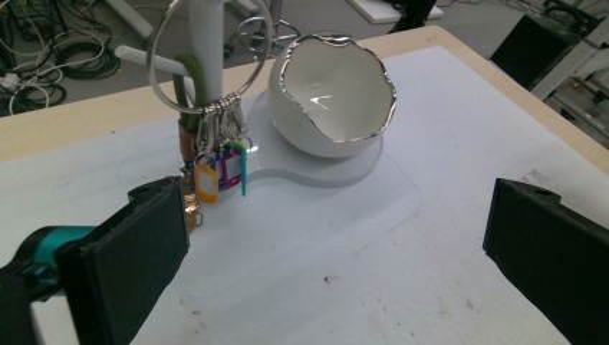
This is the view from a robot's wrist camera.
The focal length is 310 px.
how far away is the pale round base plate at column 359, row 168 from the camera in this shot
Round it.
=> 36 cm
If I'm looking through this camera, how far away is the white upright post at column 204, row 43? Round it.
=> 19 cm
how far the white upright post at column 204, row 43 from the pale round base plate at column 359, row 168
Round it.
=> 22 cm
How much distance separates the camera from the spot at pixel column 568, row 183? Round it.
=> 45 cm
Is the spot at pixel column 33, row 92 more than 200 cm from where the picture was taken?
=> no
